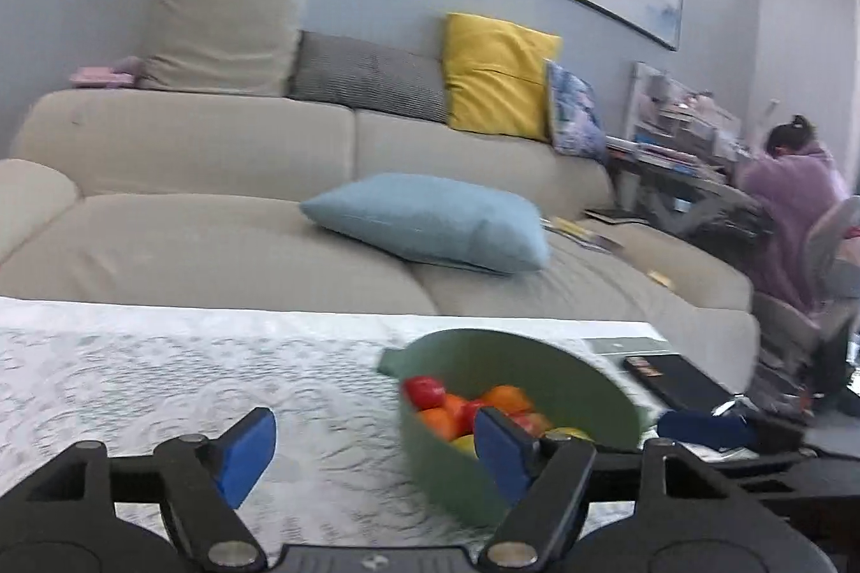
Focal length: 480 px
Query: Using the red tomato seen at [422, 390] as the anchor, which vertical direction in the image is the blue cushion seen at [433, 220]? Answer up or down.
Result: Up.
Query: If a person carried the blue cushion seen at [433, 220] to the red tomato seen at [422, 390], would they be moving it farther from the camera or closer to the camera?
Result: Closer.
